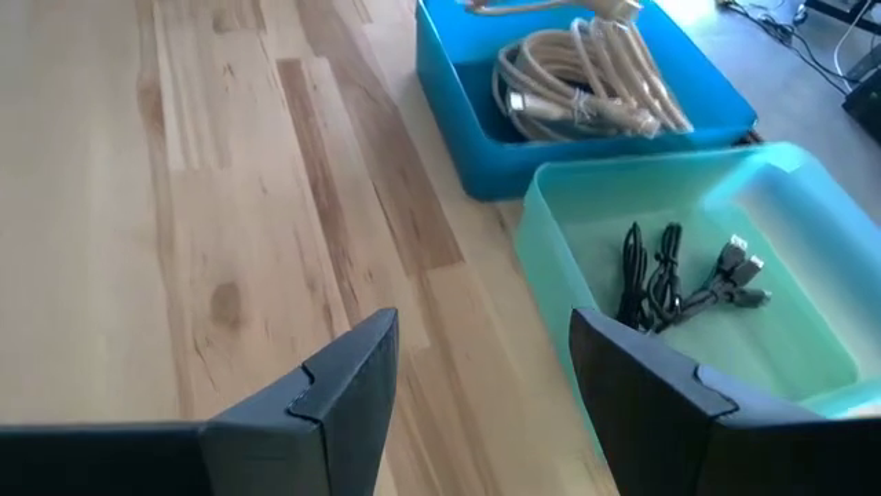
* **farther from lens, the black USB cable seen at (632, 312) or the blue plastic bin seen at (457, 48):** the blue plastic bin
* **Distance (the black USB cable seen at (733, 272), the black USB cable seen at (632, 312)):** 0.10 meters
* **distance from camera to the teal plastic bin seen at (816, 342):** 0.34 meters
